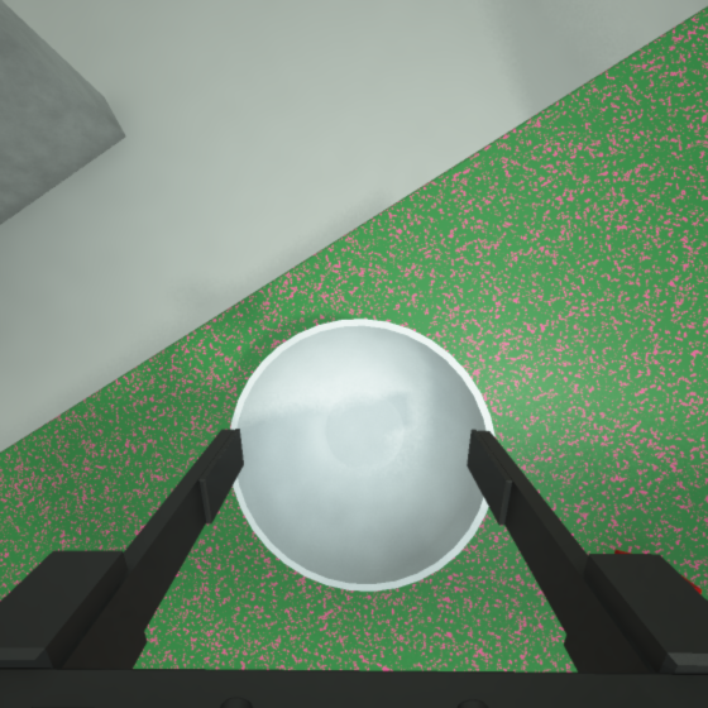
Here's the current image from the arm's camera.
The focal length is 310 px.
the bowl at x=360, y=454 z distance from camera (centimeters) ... 19
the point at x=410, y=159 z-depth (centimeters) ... 95
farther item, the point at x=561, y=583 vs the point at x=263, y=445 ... point at x=263, y=445
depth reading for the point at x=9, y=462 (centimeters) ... 22
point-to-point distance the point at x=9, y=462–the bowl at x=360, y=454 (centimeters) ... 25
